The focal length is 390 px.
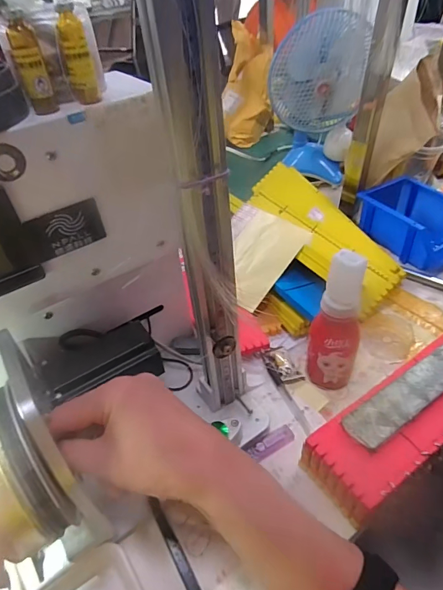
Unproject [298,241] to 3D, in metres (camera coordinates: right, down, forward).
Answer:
(0.115, -0.080, 0.587)

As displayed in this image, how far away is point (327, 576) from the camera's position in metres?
0.260

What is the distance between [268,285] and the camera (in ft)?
1.861

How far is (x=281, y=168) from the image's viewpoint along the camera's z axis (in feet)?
2.660

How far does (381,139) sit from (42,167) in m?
0.592

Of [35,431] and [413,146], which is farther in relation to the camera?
[413,146]

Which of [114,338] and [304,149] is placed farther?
[304,149]

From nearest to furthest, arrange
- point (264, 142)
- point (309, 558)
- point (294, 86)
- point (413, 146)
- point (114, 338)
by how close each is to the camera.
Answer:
1. point (309, 558)
2. point (114, 338)
3. point (413, 146)
4. point (294, 86)
5. point (264, 142)

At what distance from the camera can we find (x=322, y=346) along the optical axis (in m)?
0.460

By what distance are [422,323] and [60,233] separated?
497mm

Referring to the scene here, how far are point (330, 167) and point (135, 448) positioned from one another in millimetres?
813

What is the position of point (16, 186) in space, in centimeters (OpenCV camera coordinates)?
(-15.1, -8.0, 29.0)

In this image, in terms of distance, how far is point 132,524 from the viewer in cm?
38.6

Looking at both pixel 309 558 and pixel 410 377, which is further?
pixel 410 377

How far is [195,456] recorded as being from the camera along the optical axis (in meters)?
0.265

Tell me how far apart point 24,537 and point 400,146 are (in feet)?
2.316

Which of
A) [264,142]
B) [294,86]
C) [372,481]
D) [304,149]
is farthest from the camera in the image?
[264,142]

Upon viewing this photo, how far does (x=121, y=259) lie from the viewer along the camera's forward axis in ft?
1.242

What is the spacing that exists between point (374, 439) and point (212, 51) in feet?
1.152

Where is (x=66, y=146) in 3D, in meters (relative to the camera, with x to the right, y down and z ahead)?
(-0.118, -0.113, 0.300)

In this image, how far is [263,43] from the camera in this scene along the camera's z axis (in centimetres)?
107.3

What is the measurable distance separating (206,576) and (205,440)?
18.3 cm

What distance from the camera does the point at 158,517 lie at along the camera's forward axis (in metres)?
0.379
